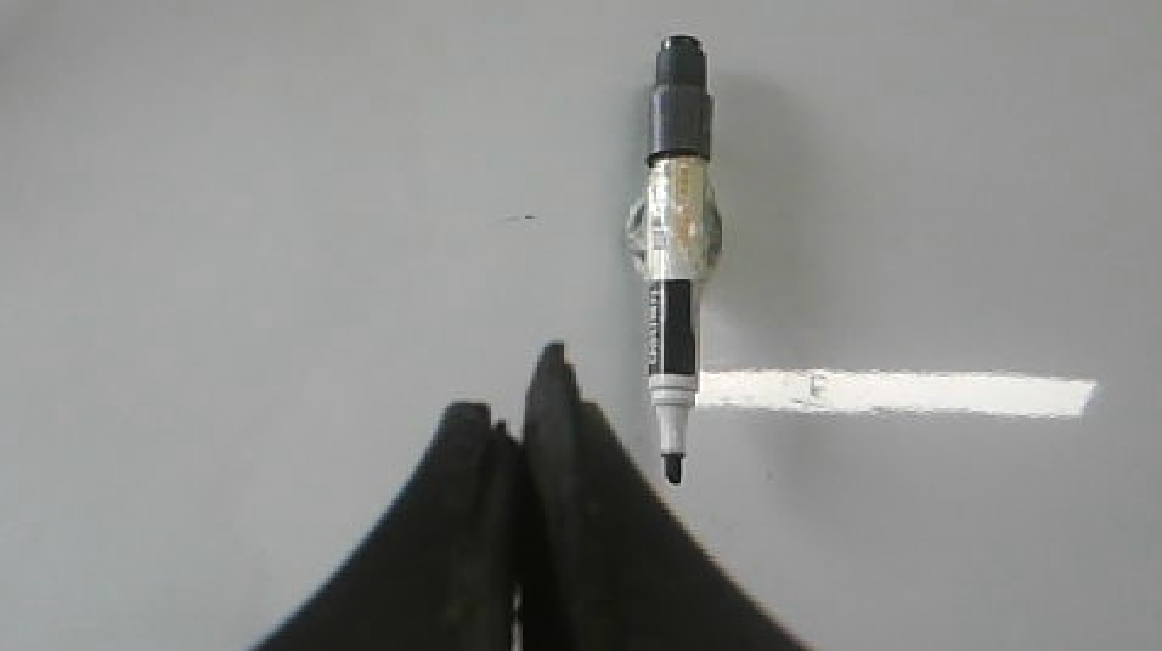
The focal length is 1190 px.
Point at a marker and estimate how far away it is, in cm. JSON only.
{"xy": [674, 231], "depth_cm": 35.6}
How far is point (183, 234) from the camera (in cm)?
38.7
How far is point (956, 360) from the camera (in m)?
0.370
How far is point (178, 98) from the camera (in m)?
0.396
